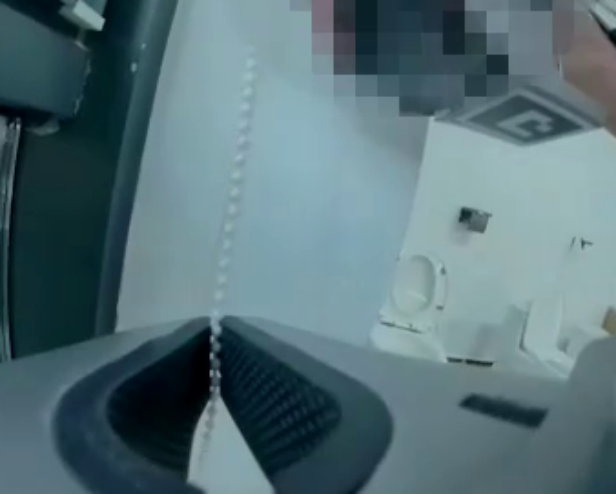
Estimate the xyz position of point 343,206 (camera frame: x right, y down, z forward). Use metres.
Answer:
(0.028, -0.031, 0.223)

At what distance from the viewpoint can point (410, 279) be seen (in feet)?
5.07

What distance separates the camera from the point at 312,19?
0.18 meters

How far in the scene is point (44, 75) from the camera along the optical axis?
107 millimetres

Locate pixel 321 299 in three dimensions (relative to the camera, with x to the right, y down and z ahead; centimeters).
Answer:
(1.2, 4.4, 24.2)

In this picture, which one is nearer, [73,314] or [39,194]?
[39,194]

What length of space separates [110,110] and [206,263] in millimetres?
155

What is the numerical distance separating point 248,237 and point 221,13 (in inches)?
7.89

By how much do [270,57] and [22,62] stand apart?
0.19 m

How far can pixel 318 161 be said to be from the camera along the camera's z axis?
213mm

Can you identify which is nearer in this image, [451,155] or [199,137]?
[199,137]

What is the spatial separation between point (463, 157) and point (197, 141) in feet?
6.29

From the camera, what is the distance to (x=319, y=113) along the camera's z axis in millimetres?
203

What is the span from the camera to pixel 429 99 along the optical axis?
0.14 meters

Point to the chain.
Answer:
(237, 175)

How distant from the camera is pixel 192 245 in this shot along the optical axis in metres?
0.22

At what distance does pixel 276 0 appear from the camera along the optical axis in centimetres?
17.6

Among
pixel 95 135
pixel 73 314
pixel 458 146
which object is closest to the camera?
pixel 95 135
